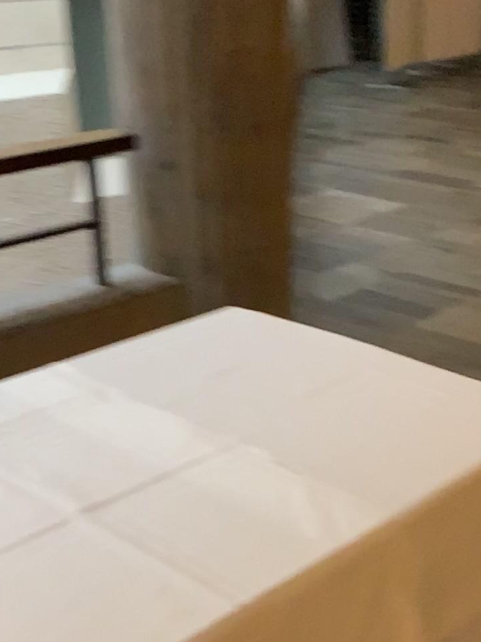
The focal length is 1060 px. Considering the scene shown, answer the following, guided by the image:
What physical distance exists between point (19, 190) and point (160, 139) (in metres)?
0.44

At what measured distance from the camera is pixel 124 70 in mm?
3188

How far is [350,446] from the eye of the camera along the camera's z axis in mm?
1686

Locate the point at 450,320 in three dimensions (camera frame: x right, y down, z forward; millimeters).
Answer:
(861, -1, 4319)

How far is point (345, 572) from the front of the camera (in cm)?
147

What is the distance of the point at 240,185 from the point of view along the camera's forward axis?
135 inches

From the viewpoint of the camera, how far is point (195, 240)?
11.1 feet

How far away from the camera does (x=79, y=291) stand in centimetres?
335

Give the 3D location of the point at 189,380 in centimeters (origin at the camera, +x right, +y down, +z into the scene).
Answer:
(-9, 11, 195)

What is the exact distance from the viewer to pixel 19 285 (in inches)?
127

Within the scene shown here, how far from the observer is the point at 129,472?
163 cm

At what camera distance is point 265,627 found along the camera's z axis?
1.36 m

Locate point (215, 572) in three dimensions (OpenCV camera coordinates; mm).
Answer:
(-34, 327, 1369)
